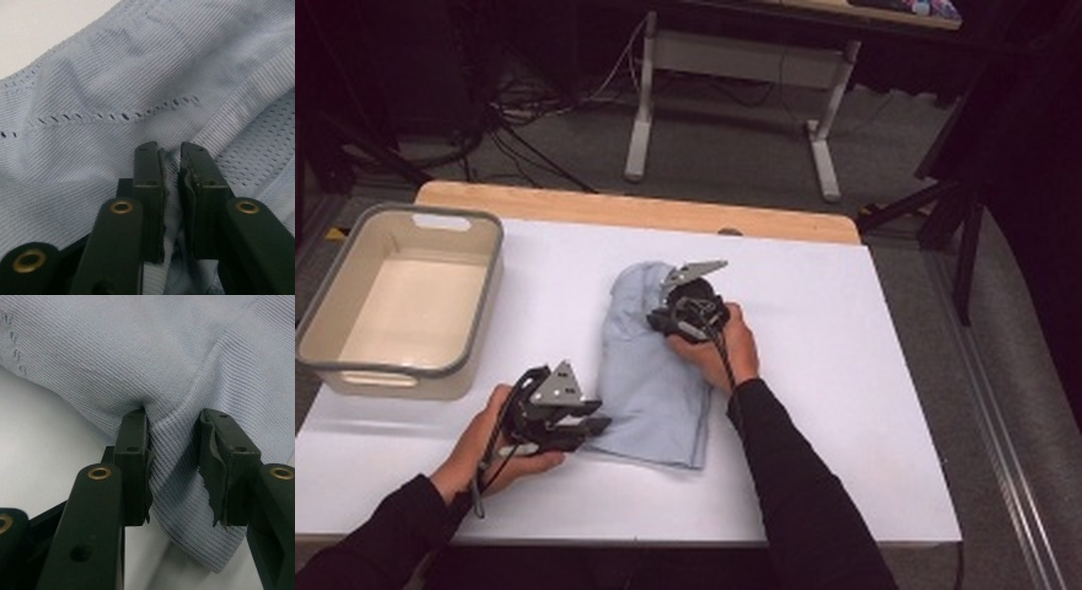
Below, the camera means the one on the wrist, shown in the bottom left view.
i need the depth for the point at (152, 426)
10.0 centimeters.
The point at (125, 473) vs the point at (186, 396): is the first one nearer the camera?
Yep.
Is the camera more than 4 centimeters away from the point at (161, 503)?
Yep.
